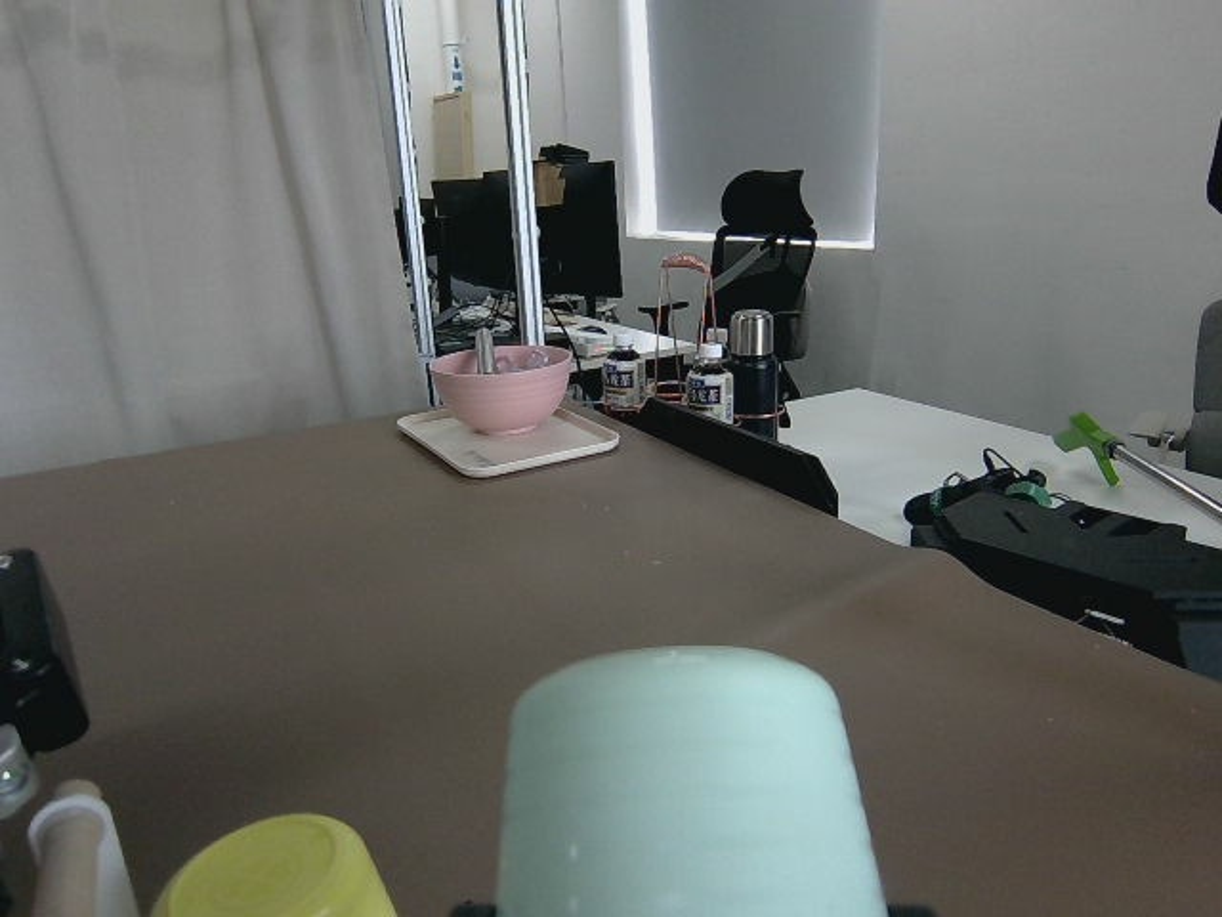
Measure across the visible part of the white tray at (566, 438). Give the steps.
Actual size ≈ 25.8 cm
Edges: (421, 443), (615, 443)
Apparent size = 615 - 421 = 194 px
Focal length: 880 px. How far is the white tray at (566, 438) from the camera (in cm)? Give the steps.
Depth = focal length * actual size / apparent size = 880 * 25.8 / 194 = 117.0 cm
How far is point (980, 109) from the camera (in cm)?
274.3
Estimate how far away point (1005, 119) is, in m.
2.679
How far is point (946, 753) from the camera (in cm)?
52.3
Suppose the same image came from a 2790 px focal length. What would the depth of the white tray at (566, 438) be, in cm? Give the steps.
Depth = focal length * actual size / apparent size = 2790 * 25.8 / 194 = 371.0 cm
